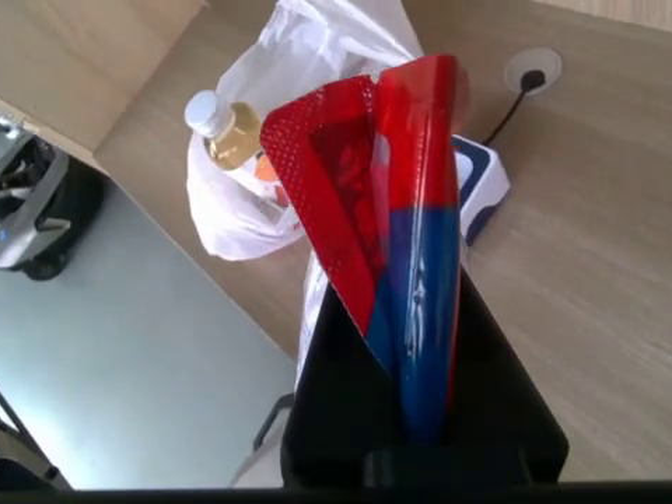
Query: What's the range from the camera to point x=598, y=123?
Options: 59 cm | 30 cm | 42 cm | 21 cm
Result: 42 cm
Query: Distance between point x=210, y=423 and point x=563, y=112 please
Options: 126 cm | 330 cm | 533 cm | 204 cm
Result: 126 cm
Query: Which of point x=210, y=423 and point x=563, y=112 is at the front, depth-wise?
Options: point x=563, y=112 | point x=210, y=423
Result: point x=563, y=112
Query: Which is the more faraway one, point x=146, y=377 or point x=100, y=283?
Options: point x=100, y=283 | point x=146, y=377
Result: point x=100, y=283
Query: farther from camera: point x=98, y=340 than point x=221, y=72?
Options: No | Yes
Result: Yes
